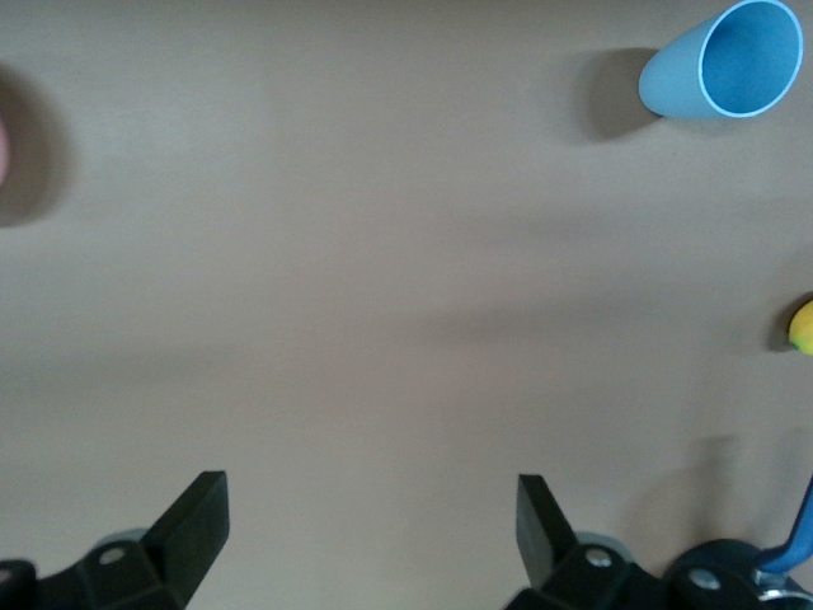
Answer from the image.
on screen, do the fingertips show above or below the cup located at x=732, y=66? below
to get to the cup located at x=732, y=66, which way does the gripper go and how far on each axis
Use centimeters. 28.0cm right, then 22.9cm up, then 26.5cm forward
